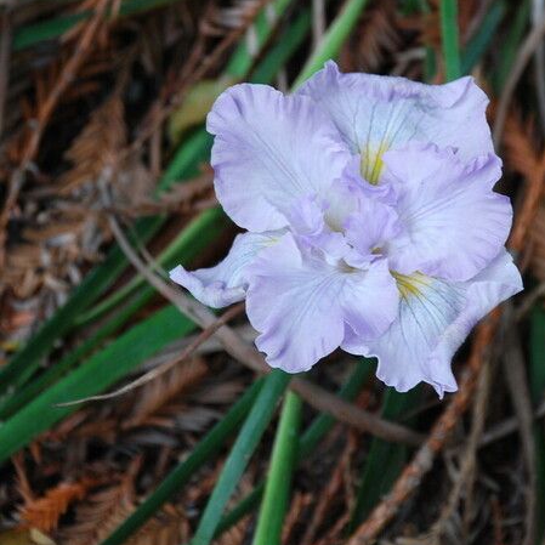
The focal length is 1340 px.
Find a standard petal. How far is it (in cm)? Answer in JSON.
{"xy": [401, 113], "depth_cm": 29.4}
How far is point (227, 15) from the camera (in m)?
0.39
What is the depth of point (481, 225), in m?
0.28
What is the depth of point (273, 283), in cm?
27.3
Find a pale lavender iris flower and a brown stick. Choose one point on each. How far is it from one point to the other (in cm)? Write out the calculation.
Pale lavender iris flower: pixel (359, 222), depth ≈ 28.1 cm
Brown stick: pixel (259, 361), depth ≈ 32.6 cm
Difference in the image plane ≈ 4.2 cm
Depth difference = 32.6 - 28.1 = 4.5 cm
Total distance = √(difference in the image plane² + depth difference²) = √(4.2² + 4.5²) = 6.2 cm
